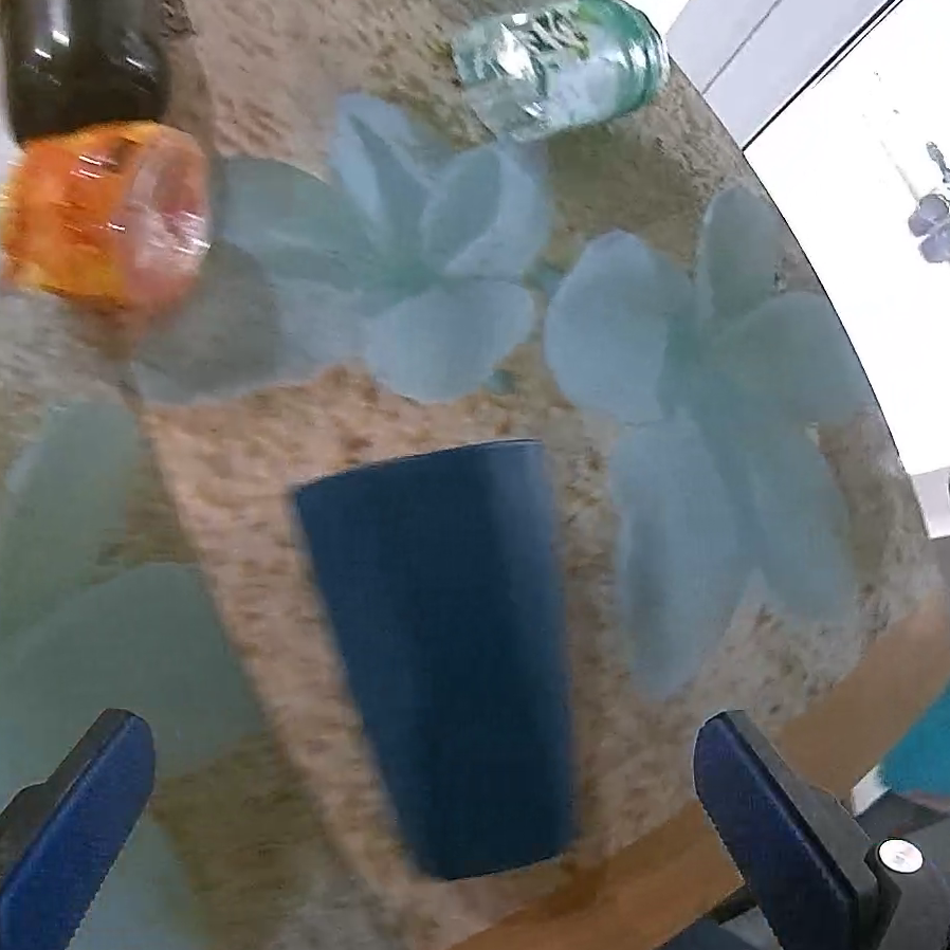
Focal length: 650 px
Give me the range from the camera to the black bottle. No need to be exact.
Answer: 6 inches
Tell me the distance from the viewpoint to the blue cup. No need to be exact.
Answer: 6 inches
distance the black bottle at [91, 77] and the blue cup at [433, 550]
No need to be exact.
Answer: 8 inches
